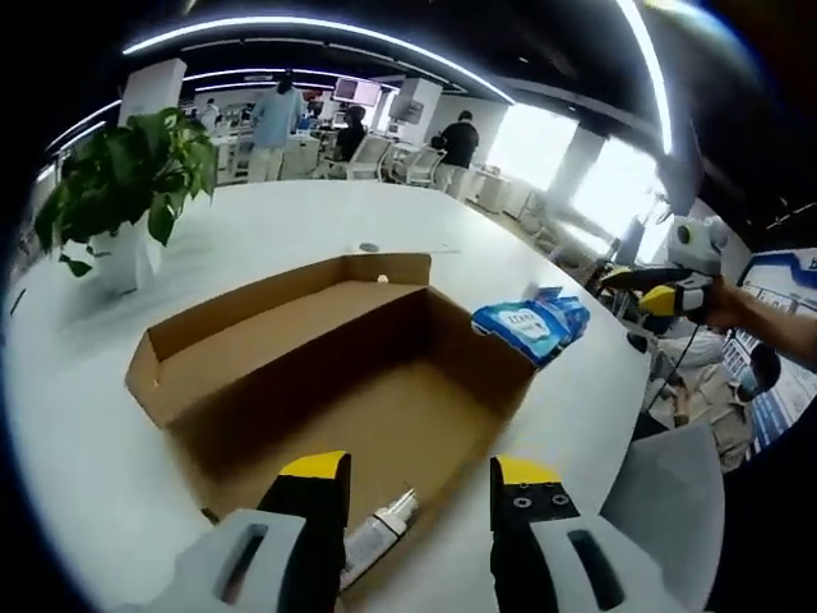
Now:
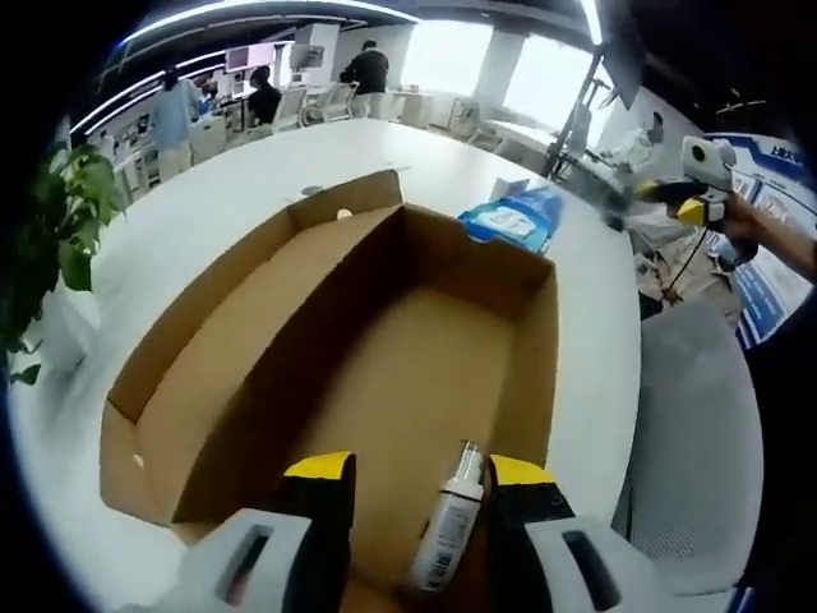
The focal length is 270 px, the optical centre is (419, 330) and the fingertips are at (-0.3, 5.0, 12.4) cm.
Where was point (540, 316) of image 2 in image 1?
[510, 412]
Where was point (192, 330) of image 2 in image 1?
[229, 322]
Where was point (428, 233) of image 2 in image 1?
[442, 316]
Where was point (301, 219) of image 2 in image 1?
[351, 270]
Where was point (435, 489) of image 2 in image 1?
[368, 511]
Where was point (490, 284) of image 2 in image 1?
[480, 372]
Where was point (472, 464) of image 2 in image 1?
[406, 505]
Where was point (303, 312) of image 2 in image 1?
[311, 345]
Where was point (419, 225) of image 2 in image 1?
[435, 307]
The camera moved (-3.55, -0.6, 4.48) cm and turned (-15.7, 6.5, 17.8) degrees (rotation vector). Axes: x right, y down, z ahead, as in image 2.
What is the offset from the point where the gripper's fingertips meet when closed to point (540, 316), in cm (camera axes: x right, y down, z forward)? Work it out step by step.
Match in image 1: (510, 412)
Lens distortion: small
Without the rotation = (510, 412) rotated by (15.7, -6.5, -17.8) degrees = (483, 311)
Shift in x = 483 − 540 = -57 px
Pixels from centre = 483 − 419 = 64 px
Depth = (focal length × move right − pixels from centre × move ahead) ÷ shift = (270 × (-3.55) − 64 × 4.48) ÷ (-57) = (-958.5 − 286.72) ÷ (-57) = -1245.22 ÷ (-57) = 21.8 cm
Right of the camera ≈ 10.5 cm
Down from the camera ≈ -1.3 cm
From the fingertips = (right, down, depth) − fingertips = (10.5, -1.3, 21.8) − (-0.3, 5.0, 12.4) = (10.8, -6.3, 9.4) cm
Between the fingers? no
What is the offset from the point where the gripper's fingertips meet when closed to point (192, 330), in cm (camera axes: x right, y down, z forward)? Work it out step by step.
Match in image 1: (229, 322)
Lens distortion: too large to triangulate
Depth ≈ 18.5 cm
Right of the camera ≈ -21.3 cm
Down from the camera ≈ -0.1 cm
From the fingertips = (right, down, depth) − fingertips = (-21.3, -0.1, 18.5) − (-0.3, 5.0, 12.4) = (-21.0, -5.1, 6.1) cm
Between the fingers? no
